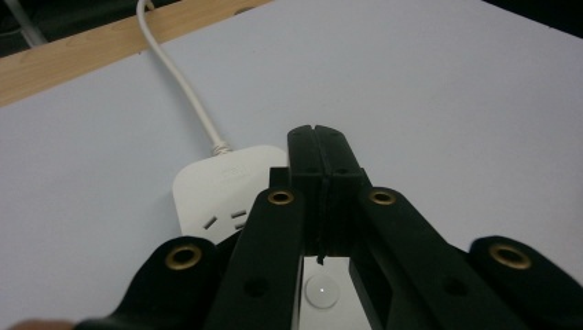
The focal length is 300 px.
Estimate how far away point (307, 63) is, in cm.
28.2
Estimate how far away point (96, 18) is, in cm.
148.1
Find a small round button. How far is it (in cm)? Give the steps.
Pixel: (323, 292)
Edge pixels: (312, 304), (332, 277)
Apparent size = √((332 − 312)² + (304 − 277)²) = 34 px
Real size ≈ 1.4 cm
Distance from the camera = focal length × real size ÷ apparent size = 300 × 1.4 ÷ 34 = 12.4 cm
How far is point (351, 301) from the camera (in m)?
0.131
